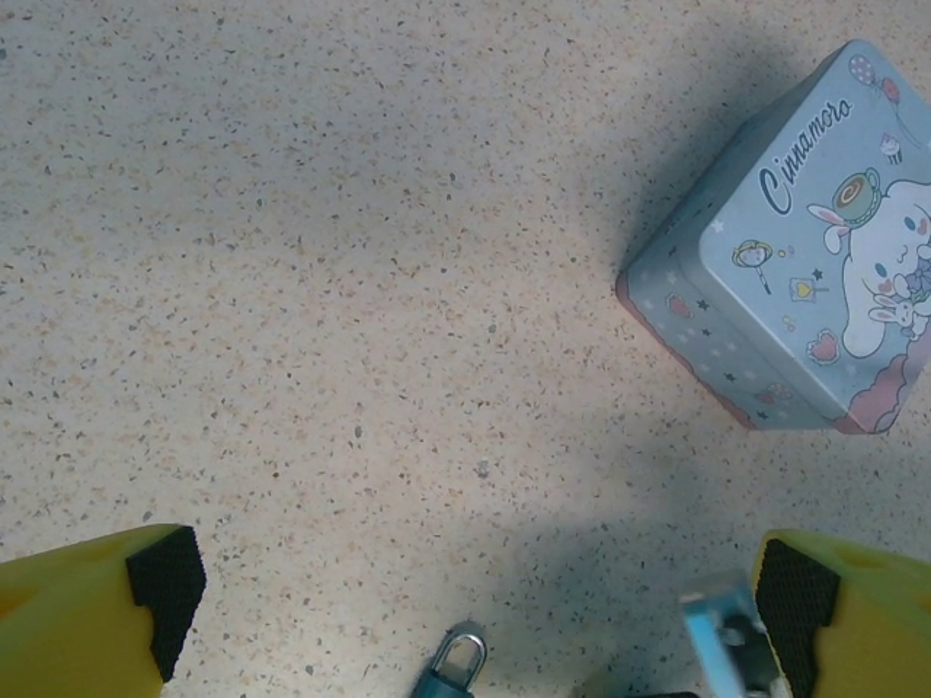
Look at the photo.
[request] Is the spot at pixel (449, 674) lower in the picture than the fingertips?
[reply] yes
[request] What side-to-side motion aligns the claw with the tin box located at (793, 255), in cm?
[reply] 14.6 to the right
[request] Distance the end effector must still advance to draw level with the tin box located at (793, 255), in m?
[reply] 0.184
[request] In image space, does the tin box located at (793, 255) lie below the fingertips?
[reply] no
